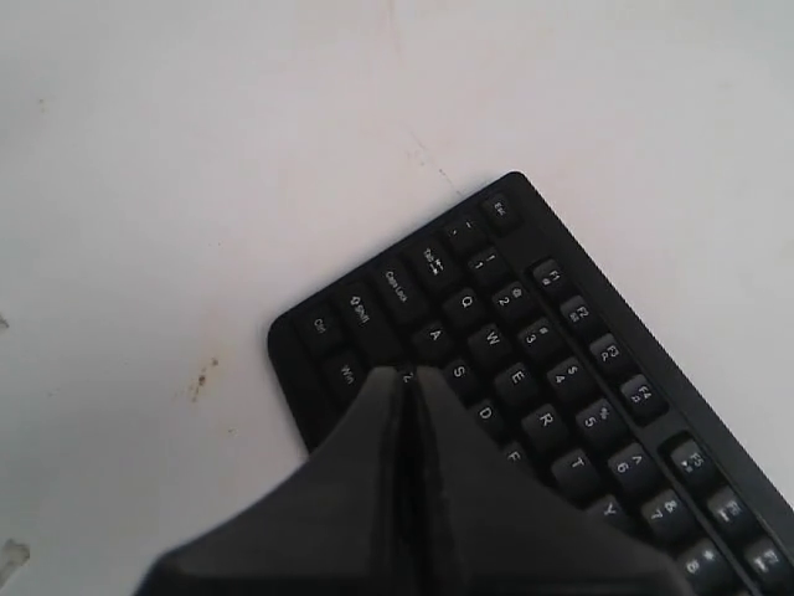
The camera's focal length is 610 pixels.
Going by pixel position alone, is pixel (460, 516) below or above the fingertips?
below

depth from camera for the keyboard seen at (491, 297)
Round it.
10 inches

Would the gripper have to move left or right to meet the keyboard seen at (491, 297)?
right

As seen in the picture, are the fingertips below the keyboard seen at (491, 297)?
yes

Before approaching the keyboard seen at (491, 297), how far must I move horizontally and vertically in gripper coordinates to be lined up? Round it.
right by 2 inches; down by 1 inch

